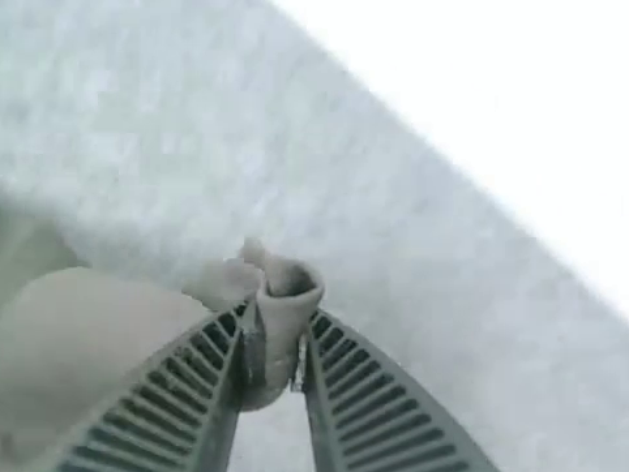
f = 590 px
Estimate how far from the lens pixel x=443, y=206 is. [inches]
16.2 inches
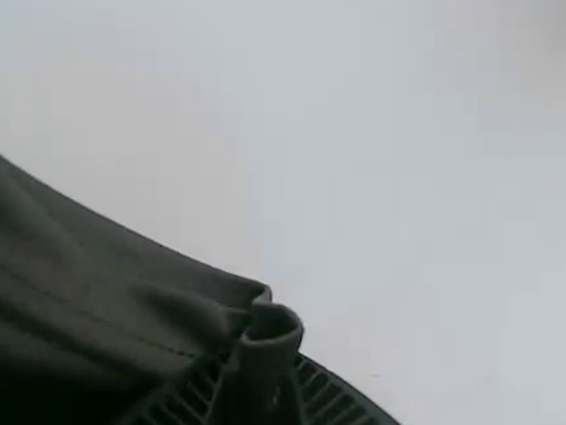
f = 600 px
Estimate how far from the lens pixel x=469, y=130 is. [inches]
24.1 inches
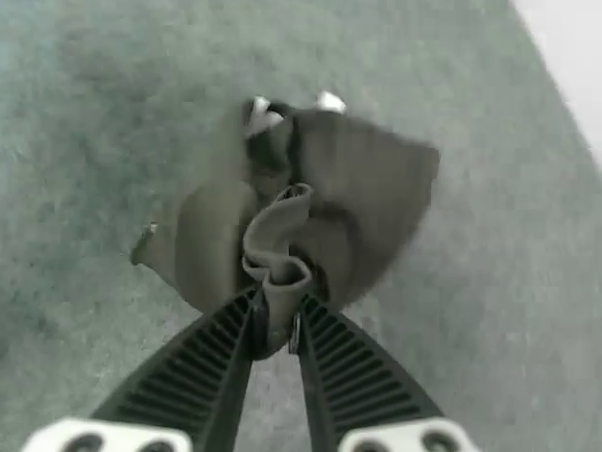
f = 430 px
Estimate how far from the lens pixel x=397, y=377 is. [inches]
3.7 inches
